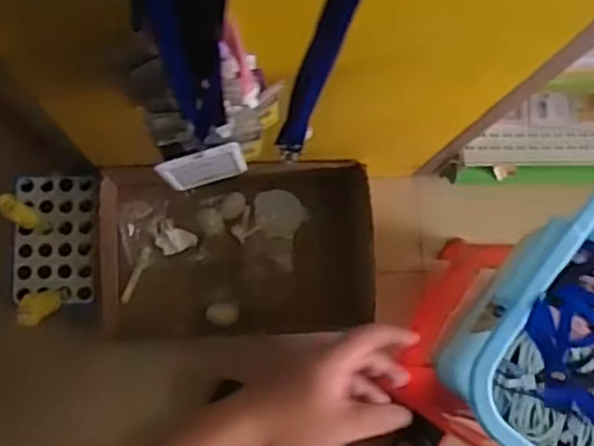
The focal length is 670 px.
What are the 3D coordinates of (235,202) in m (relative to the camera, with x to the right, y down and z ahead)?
(-0.128, -0.042, 1.373)

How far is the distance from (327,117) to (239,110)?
0.56 meters

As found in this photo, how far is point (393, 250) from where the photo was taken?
4.711 ft

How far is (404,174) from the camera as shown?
1322mm

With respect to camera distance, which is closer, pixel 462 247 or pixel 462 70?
pixel 462 70

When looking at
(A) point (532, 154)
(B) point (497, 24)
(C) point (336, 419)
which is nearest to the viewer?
(C) point (336, 419)

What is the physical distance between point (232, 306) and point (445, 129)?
549 mm

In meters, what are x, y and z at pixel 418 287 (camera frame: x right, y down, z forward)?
(0.261, 0.138, 1.443)

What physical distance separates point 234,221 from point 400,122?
40.2 centimetres

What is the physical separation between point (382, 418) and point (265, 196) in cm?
98.4

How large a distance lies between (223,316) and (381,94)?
548 millimetres

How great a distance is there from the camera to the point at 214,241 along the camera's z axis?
137.0 cm

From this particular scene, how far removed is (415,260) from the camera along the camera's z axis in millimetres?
1446

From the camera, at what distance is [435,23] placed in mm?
1060

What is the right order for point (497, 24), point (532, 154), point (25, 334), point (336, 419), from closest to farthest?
1. point (336, 419)
2. point (497, 24)
3. point (532, 154)
4. point (25, 334)

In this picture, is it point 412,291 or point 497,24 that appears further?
point 412,291

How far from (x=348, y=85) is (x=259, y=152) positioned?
44.6 centimetres

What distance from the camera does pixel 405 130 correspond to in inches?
47.69

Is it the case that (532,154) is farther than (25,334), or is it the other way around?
(25,334)

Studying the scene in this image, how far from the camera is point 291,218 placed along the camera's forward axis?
1.39 metres

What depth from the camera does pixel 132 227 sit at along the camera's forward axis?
1359 mm

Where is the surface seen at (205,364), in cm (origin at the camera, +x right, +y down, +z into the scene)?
(-18.8, 29.1, 137.0)

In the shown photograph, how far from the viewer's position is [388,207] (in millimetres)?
1399
